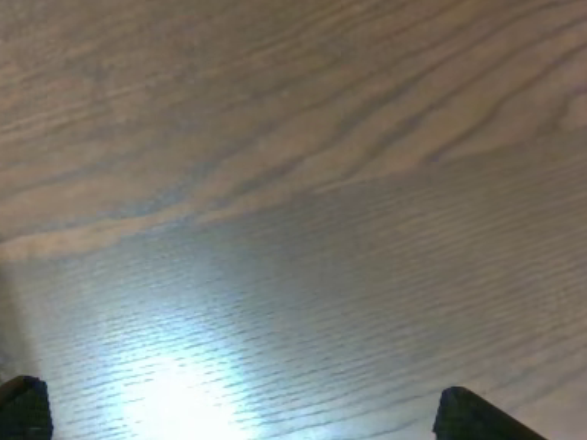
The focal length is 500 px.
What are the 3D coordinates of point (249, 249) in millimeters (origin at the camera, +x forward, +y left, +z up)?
(304, 27, -18)

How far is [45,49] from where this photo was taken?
280 mm

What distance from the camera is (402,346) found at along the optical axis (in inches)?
12.57

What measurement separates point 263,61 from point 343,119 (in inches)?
2.24

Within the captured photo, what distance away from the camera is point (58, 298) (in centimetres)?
30.2

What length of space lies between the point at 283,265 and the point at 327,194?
51 mm

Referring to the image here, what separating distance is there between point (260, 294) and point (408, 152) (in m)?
0.123

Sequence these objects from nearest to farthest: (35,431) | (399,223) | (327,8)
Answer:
(35,431) < (327,8) < (399,223)

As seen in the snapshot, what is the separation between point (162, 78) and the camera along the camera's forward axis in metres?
0.287

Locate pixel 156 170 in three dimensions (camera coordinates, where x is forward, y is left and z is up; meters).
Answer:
(0.294, 0.083, 0.030)

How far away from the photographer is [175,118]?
0.290 meters

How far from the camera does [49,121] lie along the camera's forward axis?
0.286m

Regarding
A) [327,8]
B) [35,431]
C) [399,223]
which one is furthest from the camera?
[399,223]

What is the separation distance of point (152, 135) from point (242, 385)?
0.169 m

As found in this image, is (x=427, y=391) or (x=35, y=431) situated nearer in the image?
(x=35, y=431)

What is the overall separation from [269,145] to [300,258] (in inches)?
2.80

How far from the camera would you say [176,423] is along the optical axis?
319 mm

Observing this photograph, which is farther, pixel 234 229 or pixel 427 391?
pixel 427 391

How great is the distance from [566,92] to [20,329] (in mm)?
362

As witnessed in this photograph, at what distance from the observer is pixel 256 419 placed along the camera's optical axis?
322mm

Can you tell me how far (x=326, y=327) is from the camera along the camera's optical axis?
315 millimetres

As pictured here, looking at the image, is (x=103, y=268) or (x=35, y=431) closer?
(x=35, y=431)

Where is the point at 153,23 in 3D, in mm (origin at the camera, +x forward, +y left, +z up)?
(282, 81, 113)
